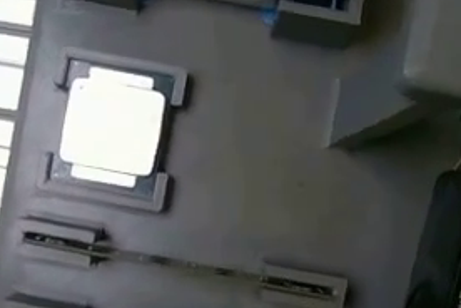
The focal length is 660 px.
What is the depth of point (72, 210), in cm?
30.3
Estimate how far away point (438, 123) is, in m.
0.299
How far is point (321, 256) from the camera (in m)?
0.302
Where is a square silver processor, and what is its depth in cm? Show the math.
Location: (114, 116)
Endpoints: (103, 180), (121, 75)
Apparent span = sqrt((121 - 103)^2 + (180 - 75)^2) = 107 px
Actual span: about 4.7 cm
Distance = focal length * actual span / apparent span = 660 * 4.7 / 107 = 29.0 cm
